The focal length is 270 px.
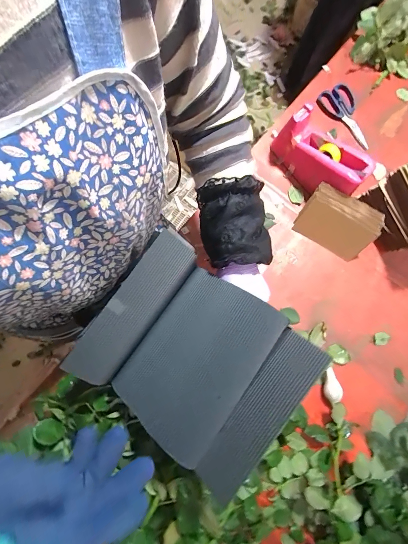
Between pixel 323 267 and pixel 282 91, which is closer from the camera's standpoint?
pixel 323 267

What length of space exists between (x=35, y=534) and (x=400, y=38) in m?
1.014

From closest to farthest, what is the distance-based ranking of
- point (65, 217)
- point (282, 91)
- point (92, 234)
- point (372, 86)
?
1. point (65, 217)
2. point (92, 234)
3. point (372, 86)
4. point (282, 91)

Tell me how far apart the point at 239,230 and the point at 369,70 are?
1.943 feet

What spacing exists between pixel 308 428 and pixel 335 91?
722mm

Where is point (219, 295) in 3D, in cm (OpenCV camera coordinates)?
(2.2, 3.3, 37.4)

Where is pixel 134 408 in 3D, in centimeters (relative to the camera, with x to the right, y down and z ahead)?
(-8.9, 17.5, 34.1)

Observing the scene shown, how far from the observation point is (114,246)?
29.2cm

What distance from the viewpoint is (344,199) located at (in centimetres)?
51.4

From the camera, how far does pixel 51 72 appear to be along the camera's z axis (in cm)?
16.6

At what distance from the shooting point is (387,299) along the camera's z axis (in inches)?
21.91

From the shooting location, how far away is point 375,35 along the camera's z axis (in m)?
0.598

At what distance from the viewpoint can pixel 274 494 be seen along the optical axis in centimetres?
47.9

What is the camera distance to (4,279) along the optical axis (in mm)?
209

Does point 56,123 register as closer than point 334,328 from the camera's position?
Yes

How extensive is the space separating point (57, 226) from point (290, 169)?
0.504 m

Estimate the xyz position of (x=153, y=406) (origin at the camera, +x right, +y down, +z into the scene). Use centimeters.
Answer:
(-6.5, 17.3, 34.2)

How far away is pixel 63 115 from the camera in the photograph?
17.9 cm

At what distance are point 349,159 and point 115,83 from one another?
46.8 cm

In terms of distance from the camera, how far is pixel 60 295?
0.915 ft

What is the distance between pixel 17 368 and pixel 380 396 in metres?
1.367

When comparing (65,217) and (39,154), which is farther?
(65,217)

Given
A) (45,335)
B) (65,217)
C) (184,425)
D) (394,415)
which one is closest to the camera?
(65,217)
